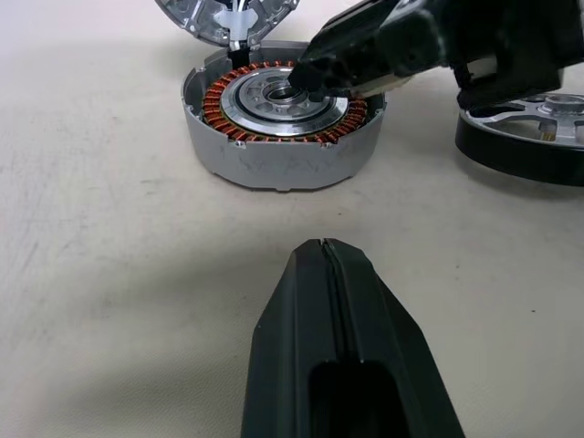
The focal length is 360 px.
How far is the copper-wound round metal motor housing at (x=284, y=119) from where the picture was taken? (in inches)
approx. 6.0 inches
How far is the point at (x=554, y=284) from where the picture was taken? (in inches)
approx. 5.1 inches
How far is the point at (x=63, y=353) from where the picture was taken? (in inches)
approx. 4.4 inches
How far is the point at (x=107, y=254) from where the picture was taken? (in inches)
approx. 5.3 inches
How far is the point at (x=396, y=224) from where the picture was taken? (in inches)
approx. 5.8 inches
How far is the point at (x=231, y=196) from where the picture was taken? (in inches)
approx. 6.2 inches
